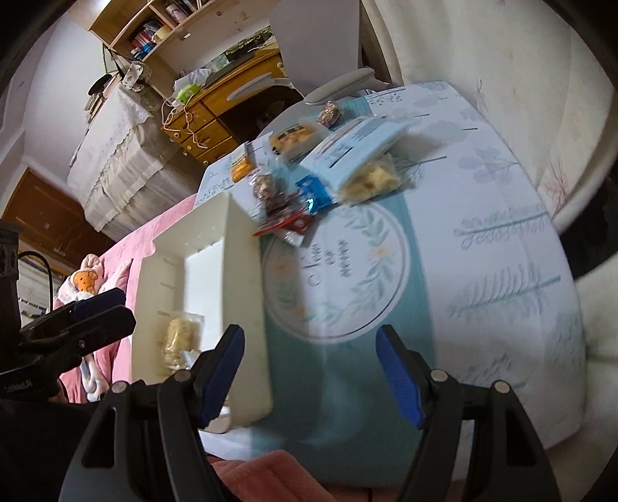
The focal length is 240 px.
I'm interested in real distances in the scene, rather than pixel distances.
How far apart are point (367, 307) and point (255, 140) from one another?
1.576 feet

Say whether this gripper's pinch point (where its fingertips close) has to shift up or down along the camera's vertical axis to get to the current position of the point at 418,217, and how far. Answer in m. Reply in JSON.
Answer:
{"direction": "up", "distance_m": 0.097}

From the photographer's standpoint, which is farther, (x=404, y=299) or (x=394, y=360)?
(x=404, y=299)

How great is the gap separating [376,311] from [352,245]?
0.297 feet

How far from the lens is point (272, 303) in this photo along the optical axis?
1.035 feet

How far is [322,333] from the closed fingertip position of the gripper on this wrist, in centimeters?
14.8

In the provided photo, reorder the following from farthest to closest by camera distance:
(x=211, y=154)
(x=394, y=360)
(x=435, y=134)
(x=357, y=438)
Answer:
1. (x=211, y=154)
2. (x=435, y=134)
3. (x=357, y=438)
4. (x=394, y=360)

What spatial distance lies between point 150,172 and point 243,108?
2.471 ft

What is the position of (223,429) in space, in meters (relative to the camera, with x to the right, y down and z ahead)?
(-0.084, 0.158, 0.179)

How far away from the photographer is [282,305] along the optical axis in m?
0.308

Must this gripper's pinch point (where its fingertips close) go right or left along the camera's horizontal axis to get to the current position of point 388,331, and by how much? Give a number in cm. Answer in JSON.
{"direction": "right", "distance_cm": 3.7}

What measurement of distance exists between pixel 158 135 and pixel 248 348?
5.045 ft

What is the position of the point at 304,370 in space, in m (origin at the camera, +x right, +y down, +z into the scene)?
(-0.007, 0.123, 0.261)

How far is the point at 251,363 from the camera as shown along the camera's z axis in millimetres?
246

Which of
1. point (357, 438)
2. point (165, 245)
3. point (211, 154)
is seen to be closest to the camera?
point (357, 438)

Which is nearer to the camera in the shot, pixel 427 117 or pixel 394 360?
pixel 394 360

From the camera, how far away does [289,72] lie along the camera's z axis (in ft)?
2.407

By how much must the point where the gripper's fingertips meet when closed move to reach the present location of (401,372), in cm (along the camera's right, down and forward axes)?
(3.5, 0.6, -4.6)

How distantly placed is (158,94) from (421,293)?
1.792 m

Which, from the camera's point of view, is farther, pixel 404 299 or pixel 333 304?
pixel 333 304

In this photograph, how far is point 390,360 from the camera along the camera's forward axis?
0.318 ft

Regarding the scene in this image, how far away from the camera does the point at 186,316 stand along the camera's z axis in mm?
383

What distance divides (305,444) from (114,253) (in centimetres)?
151.2

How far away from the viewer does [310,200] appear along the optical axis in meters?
0.333

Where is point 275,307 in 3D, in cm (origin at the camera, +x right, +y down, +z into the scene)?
(-4.7, 5.4, 31.1)

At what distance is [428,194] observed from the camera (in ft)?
0.900

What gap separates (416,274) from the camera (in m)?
0.247
